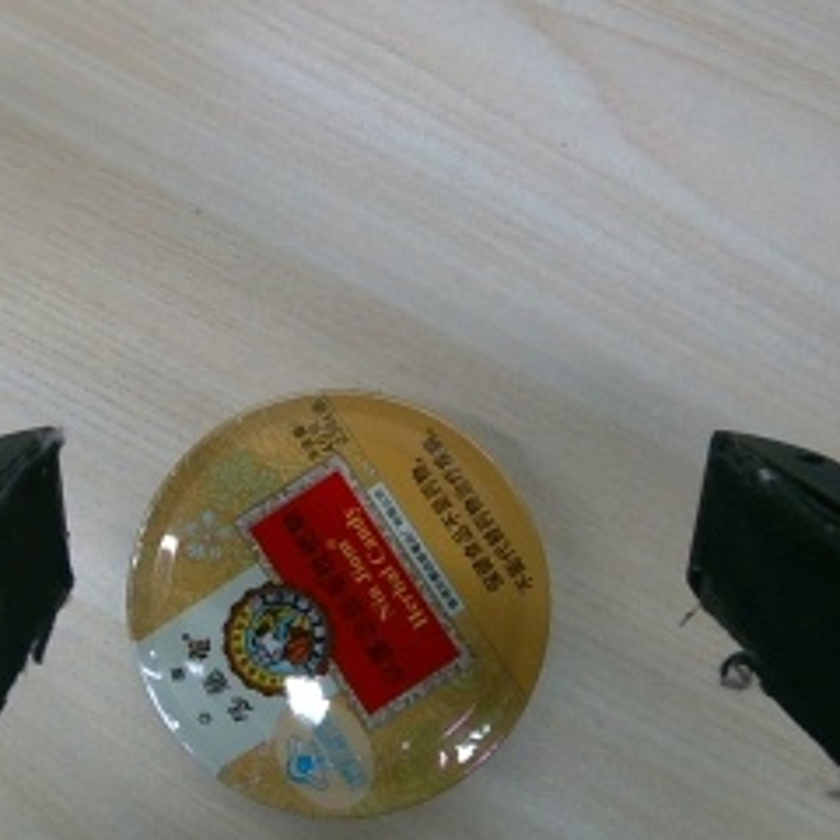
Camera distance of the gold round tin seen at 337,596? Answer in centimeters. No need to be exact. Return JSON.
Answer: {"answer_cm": 13}
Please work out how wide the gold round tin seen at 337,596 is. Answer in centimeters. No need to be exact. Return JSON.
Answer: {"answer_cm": 7}
